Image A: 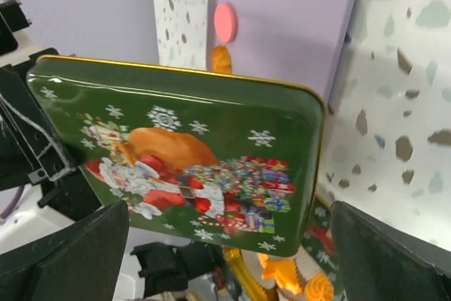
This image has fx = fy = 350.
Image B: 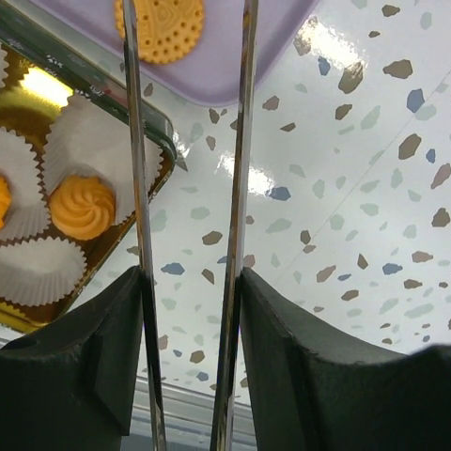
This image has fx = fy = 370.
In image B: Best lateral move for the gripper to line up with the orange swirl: left.
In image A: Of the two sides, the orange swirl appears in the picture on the right.
